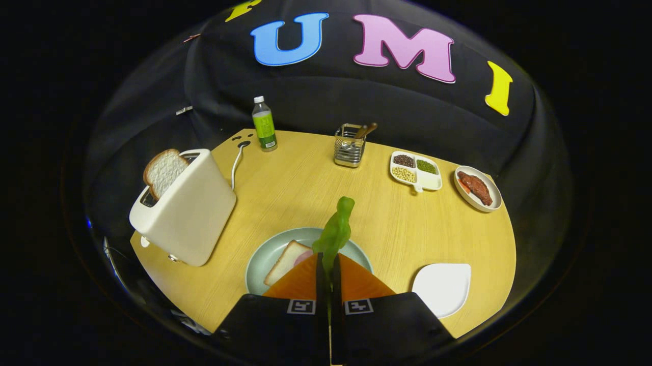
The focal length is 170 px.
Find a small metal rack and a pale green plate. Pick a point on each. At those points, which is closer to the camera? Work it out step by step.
Small metal rack: pixel (349, 145), depth: about 42.3 cm
Pale green plate: pixel (266, 255), depth: about 25.1 cm
Depths: 25.1 < 42.3
Closer to the camera: pale green plate
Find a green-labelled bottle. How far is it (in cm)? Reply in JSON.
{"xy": [261, 113], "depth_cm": 43.6}
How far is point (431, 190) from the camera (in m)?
0.406
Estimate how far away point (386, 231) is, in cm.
31.8
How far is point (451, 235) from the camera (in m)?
0.295
